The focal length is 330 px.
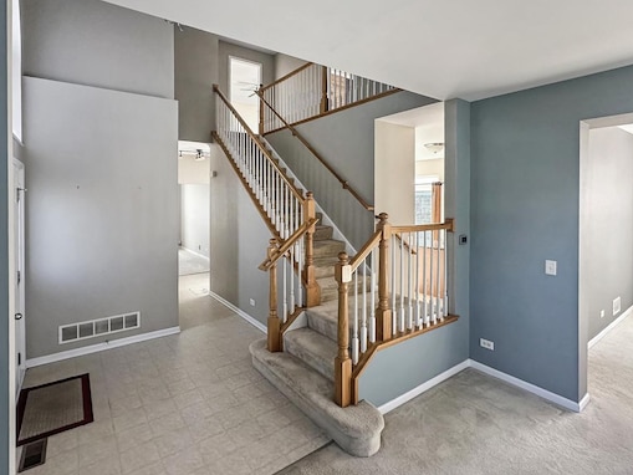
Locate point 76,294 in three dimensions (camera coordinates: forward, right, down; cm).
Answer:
(354, -262, 60)

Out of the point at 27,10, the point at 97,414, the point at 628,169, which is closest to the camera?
the point at 97,414

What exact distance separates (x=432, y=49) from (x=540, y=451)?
2.71 metres

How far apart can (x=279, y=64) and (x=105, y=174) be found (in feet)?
16.0

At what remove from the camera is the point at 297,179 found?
5180mm

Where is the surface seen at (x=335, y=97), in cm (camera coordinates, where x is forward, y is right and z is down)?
(477, 25, -205)

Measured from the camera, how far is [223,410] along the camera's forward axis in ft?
8.83

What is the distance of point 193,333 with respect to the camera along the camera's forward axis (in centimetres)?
419

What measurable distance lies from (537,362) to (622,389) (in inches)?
31.2

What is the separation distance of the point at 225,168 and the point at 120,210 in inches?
71.1

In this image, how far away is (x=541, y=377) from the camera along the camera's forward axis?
304 cm

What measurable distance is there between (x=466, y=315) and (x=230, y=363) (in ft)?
7.92

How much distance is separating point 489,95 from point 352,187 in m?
1.80

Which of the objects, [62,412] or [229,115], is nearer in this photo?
[62,412]

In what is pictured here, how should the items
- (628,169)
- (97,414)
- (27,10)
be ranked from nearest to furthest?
(97,414) → (27,10) → (628,169)

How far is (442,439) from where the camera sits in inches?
96.5

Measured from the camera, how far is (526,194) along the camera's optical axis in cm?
299

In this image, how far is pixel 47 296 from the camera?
3.38 metres

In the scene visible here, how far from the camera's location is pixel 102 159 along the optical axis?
360 cm

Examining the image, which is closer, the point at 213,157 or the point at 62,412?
the point at 62,412

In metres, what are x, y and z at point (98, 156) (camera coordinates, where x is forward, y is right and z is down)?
(3.57, -2.45, -0.92)

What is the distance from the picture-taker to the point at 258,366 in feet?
10.8

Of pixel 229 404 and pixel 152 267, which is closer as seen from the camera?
pixel 229 404
